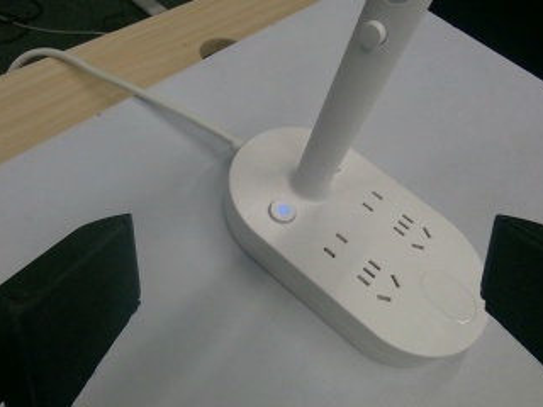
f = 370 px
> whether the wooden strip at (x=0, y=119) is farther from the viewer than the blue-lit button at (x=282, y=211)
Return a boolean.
True
